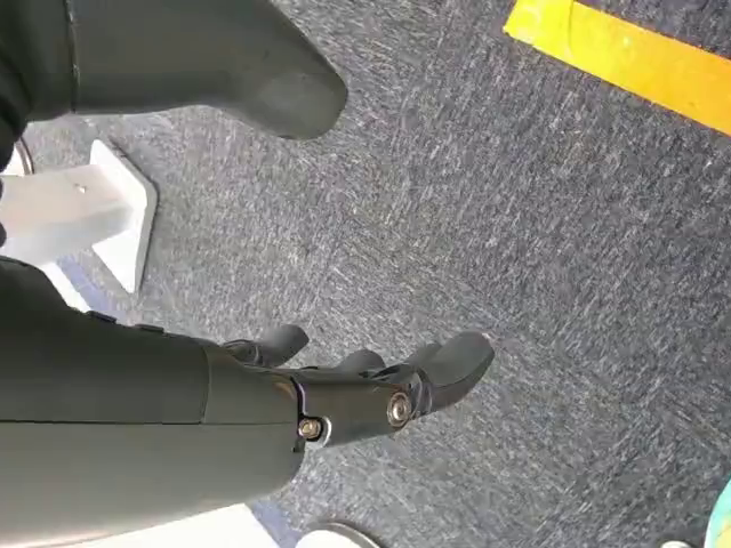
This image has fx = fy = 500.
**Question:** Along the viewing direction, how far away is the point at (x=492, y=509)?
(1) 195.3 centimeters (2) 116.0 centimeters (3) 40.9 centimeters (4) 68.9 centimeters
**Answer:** (4) 68.9 centimeters

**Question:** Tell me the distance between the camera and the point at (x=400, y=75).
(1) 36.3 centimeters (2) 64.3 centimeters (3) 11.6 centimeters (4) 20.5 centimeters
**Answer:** (2) 64.3 centimeters

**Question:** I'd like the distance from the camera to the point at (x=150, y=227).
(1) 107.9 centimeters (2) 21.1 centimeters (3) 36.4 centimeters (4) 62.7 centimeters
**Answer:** (1) 107.9 centimeters

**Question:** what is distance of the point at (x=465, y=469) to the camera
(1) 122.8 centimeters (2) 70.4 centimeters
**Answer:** (2) 70.4 centimeters

